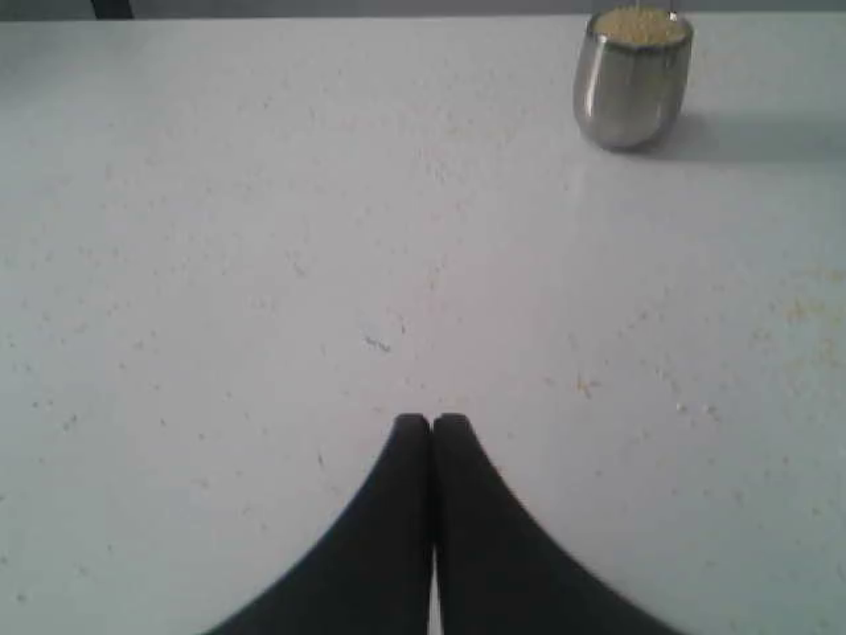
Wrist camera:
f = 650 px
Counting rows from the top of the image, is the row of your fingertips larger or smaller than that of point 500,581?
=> smaller
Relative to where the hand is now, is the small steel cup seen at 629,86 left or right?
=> right
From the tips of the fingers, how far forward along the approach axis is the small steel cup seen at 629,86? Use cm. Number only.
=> 34.4
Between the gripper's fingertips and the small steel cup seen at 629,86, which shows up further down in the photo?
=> the gripper's fingertips
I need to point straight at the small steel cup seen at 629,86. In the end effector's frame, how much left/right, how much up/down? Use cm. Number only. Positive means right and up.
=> [13.4, 4.5]
